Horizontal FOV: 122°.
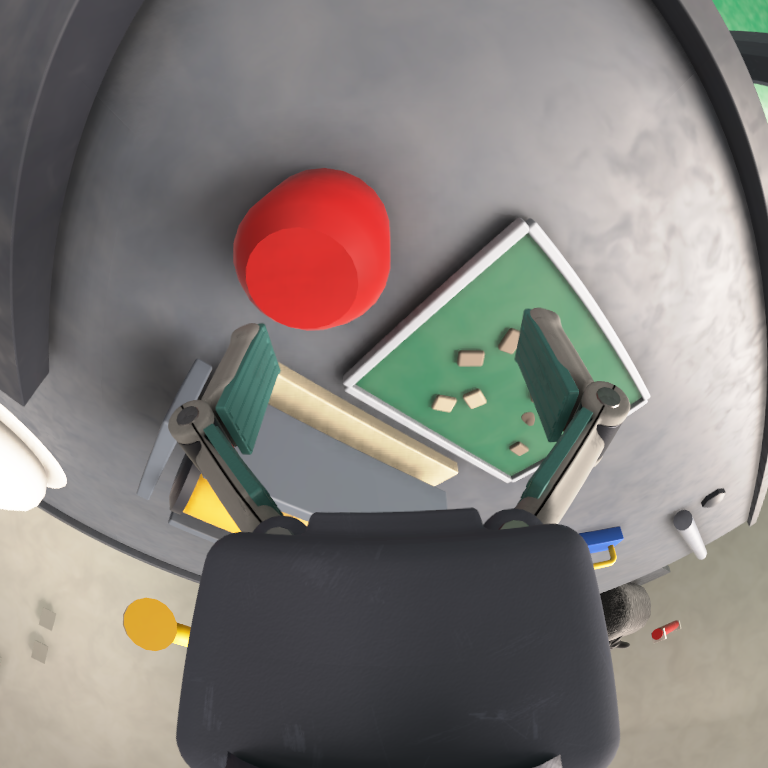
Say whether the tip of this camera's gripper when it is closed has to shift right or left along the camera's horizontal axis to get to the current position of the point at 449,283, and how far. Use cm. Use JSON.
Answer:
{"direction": "right", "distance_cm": 3.6}

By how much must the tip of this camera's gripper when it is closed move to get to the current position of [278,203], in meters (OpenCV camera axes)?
(-0.050, -0.061, 0.003)

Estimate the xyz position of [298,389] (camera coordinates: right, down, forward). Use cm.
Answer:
(-6.6, 0.4, 27.3)

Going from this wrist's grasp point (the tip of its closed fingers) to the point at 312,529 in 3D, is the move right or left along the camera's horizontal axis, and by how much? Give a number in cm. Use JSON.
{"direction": "left", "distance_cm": 1.7}

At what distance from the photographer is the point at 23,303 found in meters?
0.158

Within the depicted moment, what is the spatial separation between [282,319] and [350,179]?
8.2cm

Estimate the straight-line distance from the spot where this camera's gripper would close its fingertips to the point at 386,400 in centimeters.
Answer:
15.4

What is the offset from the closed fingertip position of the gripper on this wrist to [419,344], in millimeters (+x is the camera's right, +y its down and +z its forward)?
(20, -10, 112)

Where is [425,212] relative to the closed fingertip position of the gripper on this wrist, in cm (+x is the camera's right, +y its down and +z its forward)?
(2.0, -8.2, 5.5)

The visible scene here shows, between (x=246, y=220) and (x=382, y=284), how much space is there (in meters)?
0.073

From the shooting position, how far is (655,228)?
0.592 ft

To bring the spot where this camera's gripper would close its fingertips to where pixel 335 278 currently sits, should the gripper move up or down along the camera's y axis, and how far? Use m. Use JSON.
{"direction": "up", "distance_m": 0.029}

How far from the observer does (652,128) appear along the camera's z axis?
5.30 inches

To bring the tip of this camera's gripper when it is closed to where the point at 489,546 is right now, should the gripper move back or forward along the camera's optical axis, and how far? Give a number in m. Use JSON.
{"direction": "back", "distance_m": 0.083}

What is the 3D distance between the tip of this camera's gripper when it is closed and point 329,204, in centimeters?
6.5

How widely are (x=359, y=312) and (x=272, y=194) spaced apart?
7.2cm

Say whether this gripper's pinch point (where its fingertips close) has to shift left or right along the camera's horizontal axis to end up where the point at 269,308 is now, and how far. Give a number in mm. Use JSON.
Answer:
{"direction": "left", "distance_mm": 59}

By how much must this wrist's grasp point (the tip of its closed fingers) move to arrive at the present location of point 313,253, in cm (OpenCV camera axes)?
(-3.4, -3.8, 0.8)

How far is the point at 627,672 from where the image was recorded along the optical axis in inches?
97.71

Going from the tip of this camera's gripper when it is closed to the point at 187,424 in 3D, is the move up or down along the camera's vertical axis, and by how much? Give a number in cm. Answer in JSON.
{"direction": "down", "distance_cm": 2.9}
